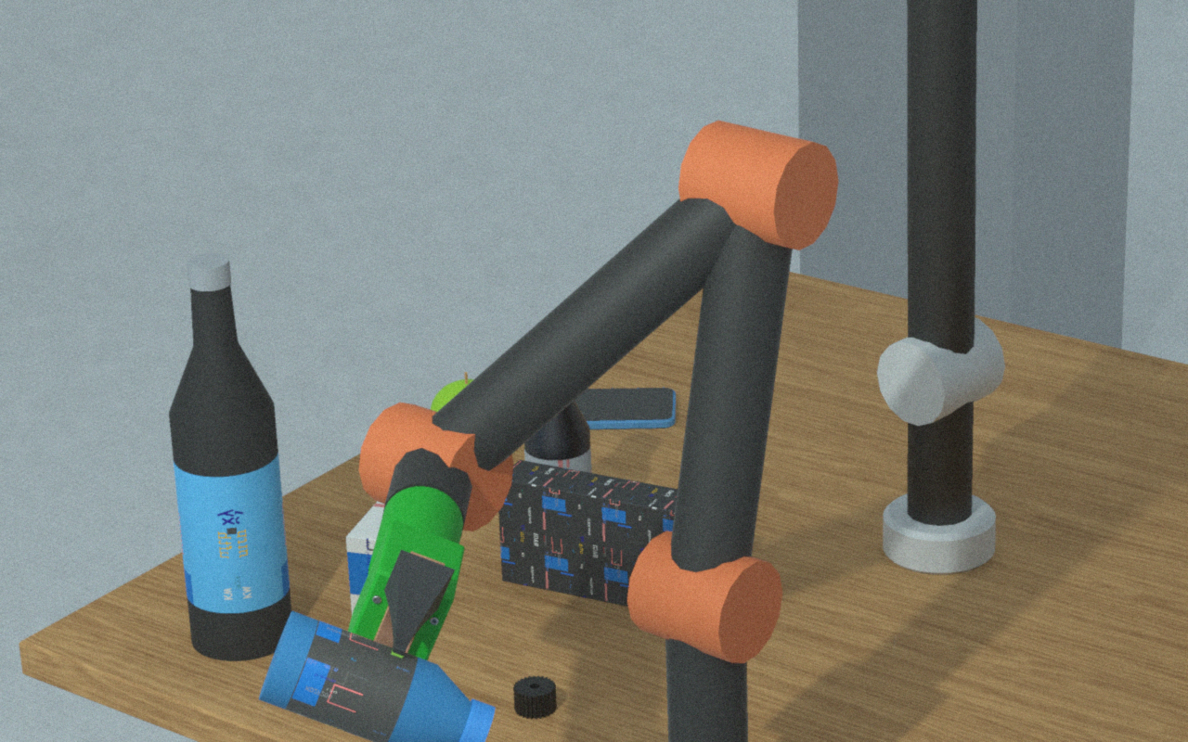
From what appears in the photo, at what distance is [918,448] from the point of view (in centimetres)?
229.9

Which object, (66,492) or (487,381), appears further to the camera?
(66,492)

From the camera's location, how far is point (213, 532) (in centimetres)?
219.0

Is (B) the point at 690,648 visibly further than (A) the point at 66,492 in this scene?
No

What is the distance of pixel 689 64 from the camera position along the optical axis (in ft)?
19.583

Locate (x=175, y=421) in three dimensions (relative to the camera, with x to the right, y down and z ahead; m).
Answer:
(-0.298, 0.036, 2.171)

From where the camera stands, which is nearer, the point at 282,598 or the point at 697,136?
the point at 697,136

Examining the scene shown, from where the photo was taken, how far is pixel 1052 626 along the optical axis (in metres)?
2.237

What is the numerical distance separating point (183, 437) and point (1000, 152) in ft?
6.879

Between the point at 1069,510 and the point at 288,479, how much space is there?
2.057m

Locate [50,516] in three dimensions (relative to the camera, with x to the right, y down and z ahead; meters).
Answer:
(-0.754, 0.201, 4.217)

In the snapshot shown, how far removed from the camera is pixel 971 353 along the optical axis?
226.8 cm

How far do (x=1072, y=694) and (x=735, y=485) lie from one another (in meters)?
0.406

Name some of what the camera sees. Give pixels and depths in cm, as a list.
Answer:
- bottle (368, 688): 165.3 cm

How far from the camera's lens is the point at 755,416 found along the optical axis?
1.861 m

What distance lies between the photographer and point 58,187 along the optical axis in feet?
17.857

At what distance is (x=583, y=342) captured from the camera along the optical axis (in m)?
1.863

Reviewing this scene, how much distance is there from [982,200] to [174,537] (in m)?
1.188
